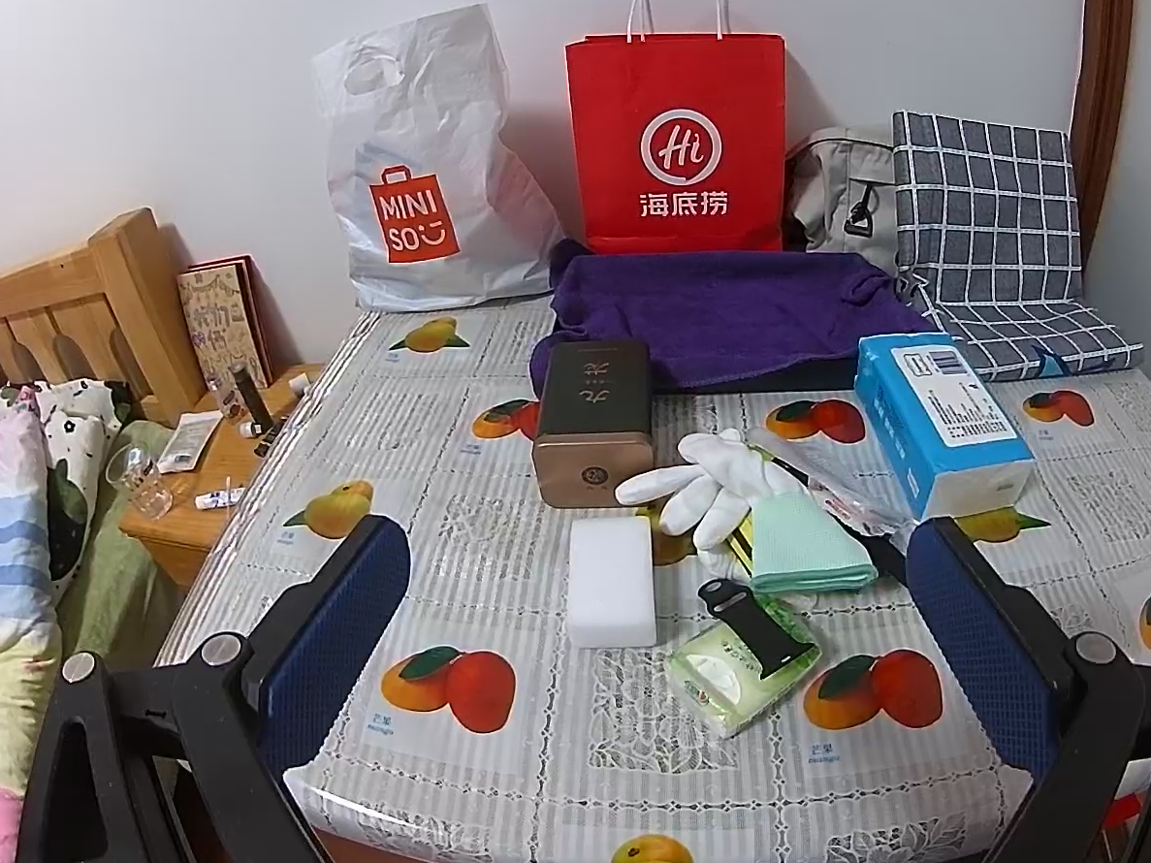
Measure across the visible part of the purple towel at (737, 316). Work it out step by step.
Real size ≈ 36.1 cm
Opposite edges: (557, 316), (921, 316)
Apparent size = 921 − 557 = 364 px
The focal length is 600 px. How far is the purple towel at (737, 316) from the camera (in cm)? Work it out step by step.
Distance from the camera = focal length × real size ÷ apparent size = 600 × 36.1 ÷ 364 = 59.5 cm
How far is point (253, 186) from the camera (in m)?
0.715
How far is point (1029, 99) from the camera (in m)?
0.681
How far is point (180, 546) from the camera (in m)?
0.572
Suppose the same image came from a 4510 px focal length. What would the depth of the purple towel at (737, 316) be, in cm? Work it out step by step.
Distance from the camera = focal length × real size ÷ apparent size = 4510 × 36.1 ÷ 364 = 447.3 cm
